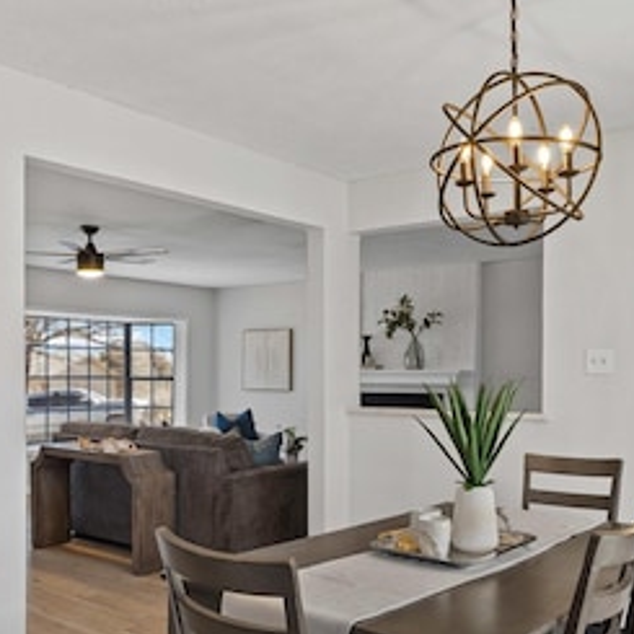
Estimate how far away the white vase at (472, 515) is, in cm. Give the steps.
Edge pixels: (475, 485), (475, 555)
Actual size ~ 20.2 cm
Size in the image = 555 - 485 = 70 px
Focal length ~ 810 px
Depth = focal length * actual size / size in the image = 810 * 20.2 / 70 = 233.7 cm
